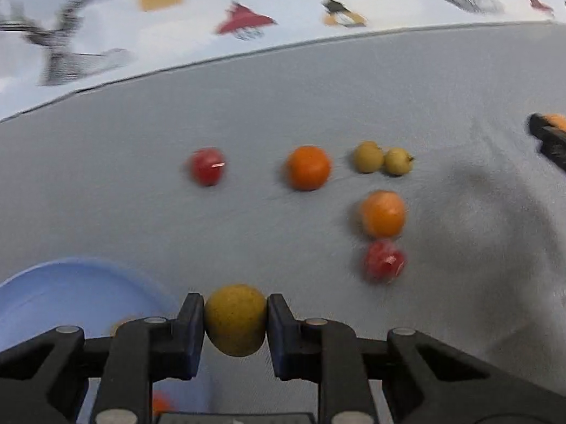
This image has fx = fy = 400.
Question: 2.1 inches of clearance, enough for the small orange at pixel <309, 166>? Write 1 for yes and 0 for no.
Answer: 1

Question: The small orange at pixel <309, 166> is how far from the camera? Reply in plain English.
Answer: 13 inches, roughly.

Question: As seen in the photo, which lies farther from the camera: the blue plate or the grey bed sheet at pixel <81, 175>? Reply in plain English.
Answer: the grey bed sheet

